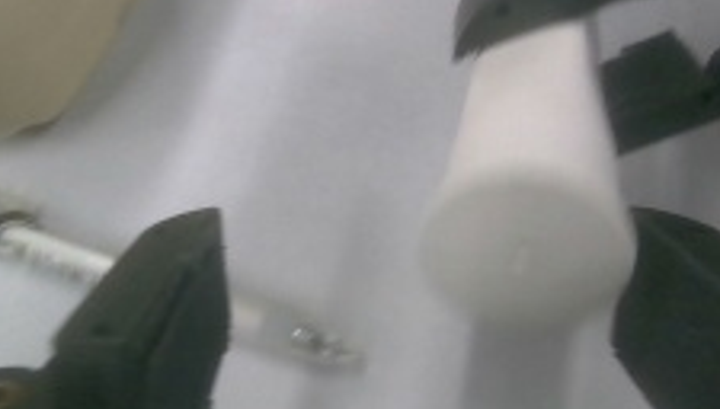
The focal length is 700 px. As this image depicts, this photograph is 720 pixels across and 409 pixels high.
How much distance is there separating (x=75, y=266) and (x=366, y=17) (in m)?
0.106

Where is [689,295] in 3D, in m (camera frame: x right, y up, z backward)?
(0.039, -0.011, -0.082)

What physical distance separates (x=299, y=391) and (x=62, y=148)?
90 mm

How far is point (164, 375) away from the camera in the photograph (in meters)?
0.073

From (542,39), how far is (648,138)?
3.1cm

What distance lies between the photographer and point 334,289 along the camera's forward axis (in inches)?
6.78

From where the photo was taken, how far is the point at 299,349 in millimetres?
165

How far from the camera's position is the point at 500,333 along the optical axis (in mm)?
170

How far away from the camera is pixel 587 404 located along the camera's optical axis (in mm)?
164

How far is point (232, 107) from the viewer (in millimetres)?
190

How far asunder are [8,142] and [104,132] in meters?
0.025

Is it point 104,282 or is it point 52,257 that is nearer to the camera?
point 104,282

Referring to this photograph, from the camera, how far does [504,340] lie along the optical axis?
0.169 meters

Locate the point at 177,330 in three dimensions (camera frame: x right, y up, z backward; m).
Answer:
(-0.020, -0.014, -0.077)

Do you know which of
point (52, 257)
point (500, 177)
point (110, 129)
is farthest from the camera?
point (110, 129)

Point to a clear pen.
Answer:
(62,250)

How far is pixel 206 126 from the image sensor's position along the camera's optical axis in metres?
0.188

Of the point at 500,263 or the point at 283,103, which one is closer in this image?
the point at 500,263
